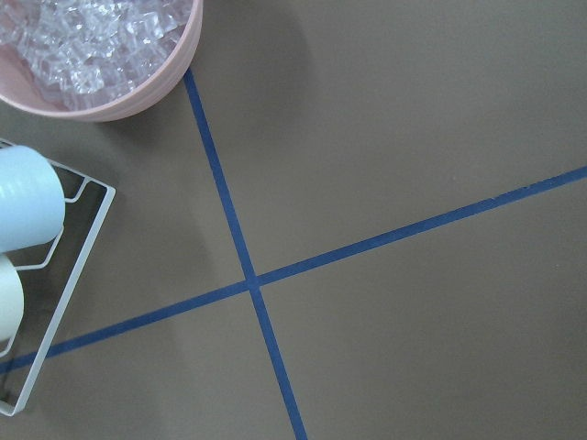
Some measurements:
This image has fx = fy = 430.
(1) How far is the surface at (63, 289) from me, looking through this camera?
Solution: 400 mm.
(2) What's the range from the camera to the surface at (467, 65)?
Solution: 402 mm.
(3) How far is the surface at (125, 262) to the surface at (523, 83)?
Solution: 410 mm.
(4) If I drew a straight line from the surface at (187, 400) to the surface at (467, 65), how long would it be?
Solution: 406 mm.
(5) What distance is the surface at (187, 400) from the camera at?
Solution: 391 mm.
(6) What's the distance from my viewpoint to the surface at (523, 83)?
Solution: 399 mm.
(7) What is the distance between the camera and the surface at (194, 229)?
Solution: 402 mm.
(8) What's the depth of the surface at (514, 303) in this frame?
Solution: 386 mm.
